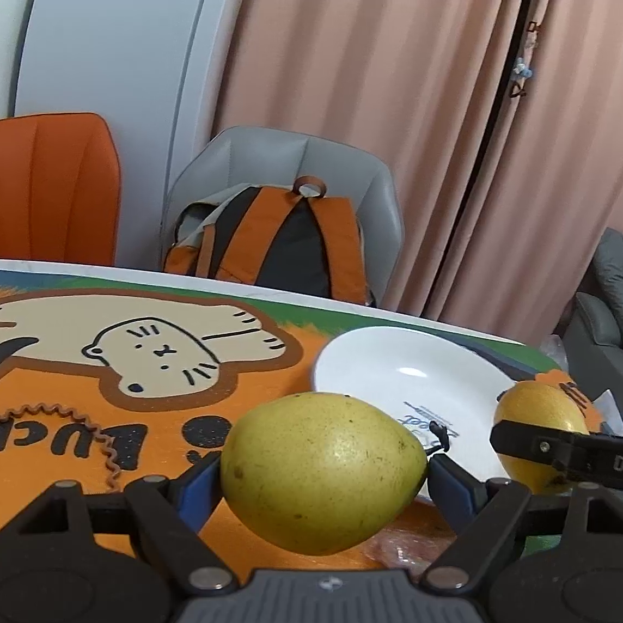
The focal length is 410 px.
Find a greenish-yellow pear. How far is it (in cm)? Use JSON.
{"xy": [323, 471], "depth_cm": 11.5}
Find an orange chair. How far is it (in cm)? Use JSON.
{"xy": [28, 185], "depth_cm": 69.3}
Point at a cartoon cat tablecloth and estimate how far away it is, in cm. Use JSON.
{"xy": [34, 414], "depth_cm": 23.7}
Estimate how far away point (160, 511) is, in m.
0.082
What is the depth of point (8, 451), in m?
0.205
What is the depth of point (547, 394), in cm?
21.4
